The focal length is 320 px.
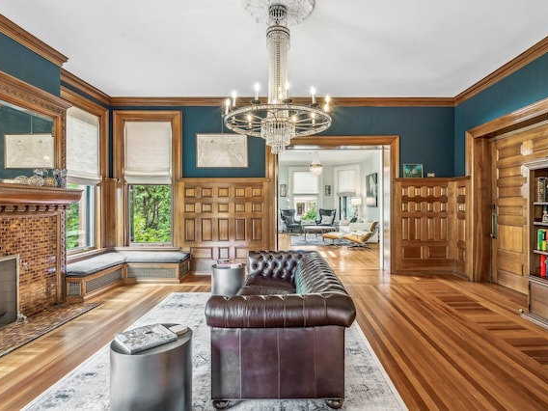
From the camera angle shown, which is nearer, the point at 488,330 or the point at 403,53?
the point at 488,330

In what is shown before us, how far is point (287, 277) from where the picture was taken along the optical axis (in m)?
4.03

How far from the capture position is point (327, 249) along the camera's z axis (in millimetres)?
9371

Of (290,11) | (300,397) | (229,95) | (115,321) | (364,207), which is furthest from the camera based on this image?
(364,207)

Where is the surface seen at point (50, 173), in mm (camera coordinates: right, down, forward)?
(-2835, -411, 4172)

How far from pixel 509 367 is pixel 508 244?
3039 millimetres

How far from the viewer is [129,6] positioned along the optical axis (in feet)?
10.8

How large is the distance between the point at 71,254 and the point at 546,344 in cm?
625

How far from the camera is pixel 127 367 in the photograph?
1.87m

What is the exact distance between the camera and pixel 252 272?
4145mm

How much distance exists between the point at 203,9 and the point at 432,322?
13.8 feet

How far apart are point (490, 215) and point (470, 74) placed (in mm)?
2351

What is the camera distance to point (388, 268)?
20.4 ft

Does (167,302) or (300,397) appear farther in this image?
(167,302)

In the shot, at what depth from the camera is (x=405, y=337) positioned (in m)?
3.27

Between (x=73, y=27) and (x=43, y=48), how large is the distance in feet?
2.47

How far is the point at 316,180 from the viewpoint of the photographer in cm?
1443

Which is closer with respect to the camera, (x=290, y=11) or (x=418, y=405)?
(x=418, y=405)

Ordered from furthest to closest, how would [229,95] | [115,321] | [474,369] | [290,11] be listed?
[229,95] → [115,321] → [290,11] → [474,369]

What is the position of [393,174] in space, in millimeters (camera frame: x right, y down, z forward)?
(2287, -601, 6133)

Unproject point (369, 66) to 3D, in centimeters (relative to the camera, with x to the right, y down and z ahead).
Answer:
(139, -201, 463)

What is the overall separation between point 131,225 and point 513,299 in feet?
20.9

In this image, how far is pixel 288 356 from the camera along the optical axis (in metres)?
2.09
